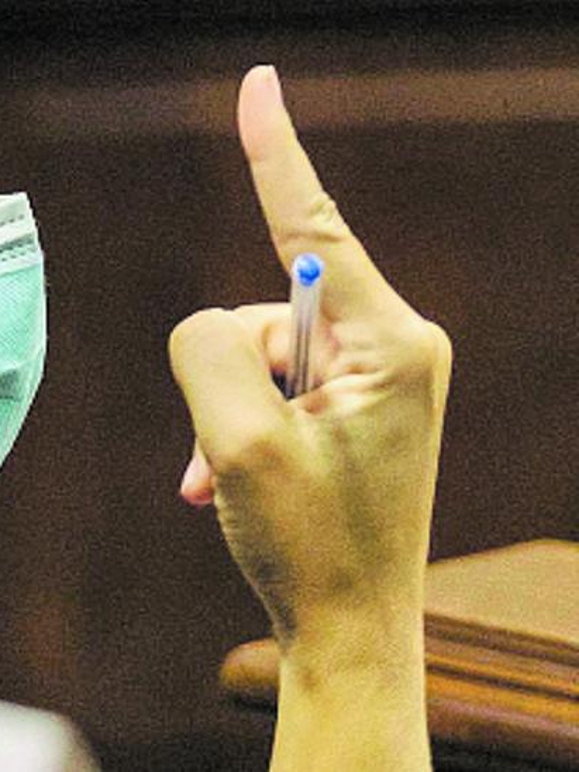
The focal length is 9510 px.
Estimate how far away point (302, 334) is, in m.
3.331
